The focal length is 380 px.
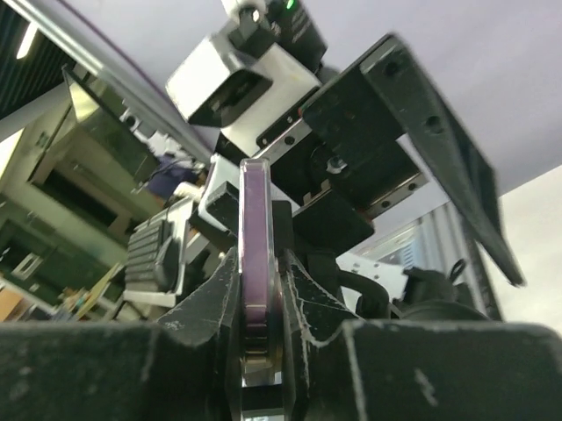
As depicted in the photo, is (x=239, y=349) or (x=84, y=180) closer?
(x=239, y=349)

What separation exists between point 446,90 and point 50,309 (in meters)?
3.547

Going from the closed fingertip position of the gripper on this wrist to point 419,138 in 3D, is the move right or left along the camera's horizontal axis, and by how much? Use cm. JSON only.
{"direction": "right", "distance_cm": 7.3}

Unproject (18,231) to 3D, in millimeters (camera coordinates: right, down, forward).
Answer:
(-3508, 288, 4894)

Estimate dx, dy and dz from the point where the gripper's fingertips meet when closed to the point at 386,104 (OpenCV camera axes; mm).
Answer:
(58, -68, 36)

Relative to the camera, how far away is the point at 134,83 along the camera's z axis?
2.334ft

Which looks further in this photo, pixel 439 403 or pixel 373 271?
pixel 373 271

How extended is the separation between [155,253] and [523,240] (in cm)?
64.0

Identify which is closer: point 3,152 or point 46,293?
point 3,152

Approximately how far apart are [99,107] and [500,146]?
70.6 centimetres

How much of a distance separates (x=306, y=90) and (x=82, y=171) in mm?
5550

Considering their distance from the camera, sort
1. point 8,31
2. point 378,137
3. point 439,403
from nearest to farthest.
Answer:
point 439,403 → point 378,137 → point 8,31

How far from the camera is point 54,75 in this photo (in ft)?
14.150

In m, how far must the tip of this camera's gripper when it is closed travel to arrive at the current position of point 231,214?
0.080

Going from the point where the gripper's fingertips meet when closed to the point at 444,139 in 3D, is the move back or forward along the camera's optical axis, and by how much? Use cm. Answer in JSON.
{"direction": "forward", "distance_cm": 3.0}

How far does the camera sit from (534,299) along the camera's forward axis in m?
0.524

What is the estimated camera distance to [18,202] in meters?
4.966

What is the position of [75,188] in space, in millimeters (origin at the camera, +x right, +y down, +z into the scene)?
(-2885, -314, 5212)

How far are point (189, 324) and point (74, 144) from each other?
5599 mm

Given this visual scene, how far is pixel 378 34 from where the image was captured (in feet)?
1.988

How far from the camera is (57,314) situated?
3169 millimetres

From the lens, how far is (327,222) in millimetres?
246

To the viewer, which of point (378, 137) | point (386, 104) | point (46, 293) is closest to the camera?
point (386, 104)

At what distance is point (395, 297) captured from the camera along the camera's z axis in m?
0.489

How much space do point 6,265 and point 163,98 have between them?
5277mm

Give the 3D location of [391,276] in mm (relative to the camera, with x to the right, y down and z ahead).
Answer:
(146, 88, 508)

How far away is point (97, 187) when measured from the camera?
16.784ft
